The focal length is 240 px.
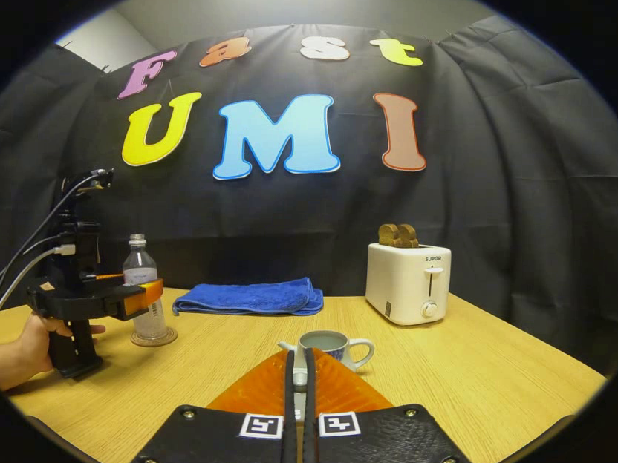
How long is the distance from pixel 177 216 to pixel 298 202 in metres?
0.355

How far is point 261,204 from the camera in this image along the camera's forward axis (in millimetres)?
620

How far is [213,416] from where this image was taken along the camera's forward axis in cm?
5.4

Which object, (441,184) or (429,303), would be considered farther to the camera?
(441,184)

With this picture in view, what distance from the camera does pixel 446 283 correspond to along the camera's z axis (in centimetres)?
38.9

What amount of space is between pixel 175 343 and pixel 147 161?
2.016ft

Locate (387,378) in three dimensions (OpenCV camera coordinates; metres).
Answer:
(0.104, 0.210, 0.236)

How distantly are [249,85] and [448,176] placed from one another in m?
0.717

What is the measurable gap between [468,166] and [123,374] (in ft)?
3.231

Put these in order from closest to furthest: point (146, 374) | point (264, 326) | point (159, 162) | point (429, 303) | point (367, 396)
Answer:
point (367, 396), point (146, 374), point (429, 303), point (264, 326), point (159, 162)

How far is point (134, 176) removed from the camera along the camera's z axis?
0.601 meters

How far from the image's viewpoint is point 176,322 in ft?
1.340

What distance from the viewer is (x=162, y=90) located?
0.627 metres

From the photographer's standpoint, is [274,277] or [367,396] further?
[274,277]

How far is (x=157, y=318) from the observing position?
0.321 meters

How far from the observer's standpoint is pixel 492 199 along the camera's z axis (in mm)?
559

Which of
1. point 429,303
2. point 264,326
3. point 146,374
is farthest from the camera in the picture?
point 264,326

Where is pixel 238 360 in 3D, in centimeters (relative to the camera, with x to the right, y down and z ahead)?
(-10.2, 21.4, 29.1)

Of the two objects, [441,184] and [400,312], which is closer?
[400,312]

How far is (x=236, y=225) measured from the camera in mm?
623

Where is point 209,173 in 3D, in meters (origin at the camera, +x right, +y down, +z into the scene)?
(-0.280, -0.190, 0.615)

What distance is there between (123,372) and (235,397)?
0.291m

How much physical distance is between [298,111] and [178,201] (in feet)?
1.517
